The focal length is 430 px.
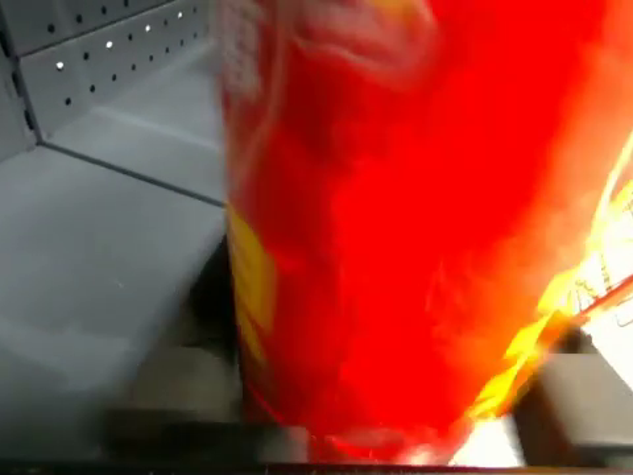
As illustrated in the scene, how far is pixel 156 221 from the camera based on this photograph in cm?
25.6

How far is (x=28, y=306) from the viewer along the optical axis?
198 mm

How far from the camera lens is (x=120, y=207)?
0.849 feet

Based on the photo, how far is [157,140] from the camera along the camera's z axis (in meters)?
0.32

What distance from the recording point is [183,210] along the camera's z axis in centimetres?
26.7

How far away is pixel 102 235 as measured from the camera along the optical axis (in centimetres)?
23.9

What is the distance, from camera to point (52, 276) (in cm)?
21.2

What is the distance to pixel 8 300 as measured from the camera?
19.8cm
